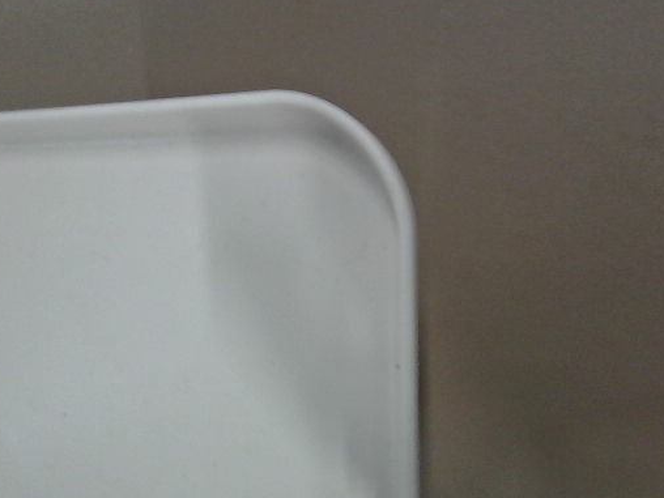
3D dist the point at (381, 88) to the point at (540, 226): 9.1 cm
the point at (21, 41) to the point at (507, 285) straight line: 29.4 cm
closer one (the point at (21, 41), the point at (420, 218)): The point at (420, 218)
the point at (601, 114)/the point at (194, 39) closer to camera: The point at (601, 114)
